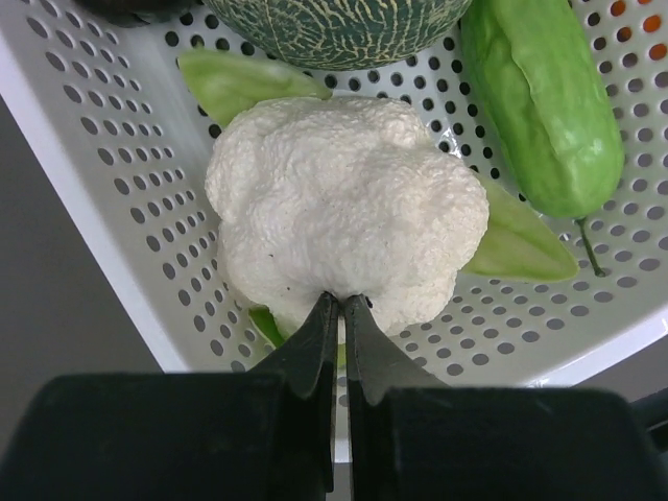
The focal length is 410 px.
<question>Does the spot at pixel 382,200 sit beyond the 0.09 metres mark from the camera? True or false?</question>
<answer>true</answer>
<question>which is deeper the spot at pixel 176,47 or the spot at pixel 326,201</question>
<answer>the spot at pixel 176,47</answer>
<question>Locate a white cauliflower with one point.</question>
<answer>344,219</answer>
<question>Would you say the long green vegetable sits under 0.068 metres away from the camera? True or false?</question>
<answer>false</answer>
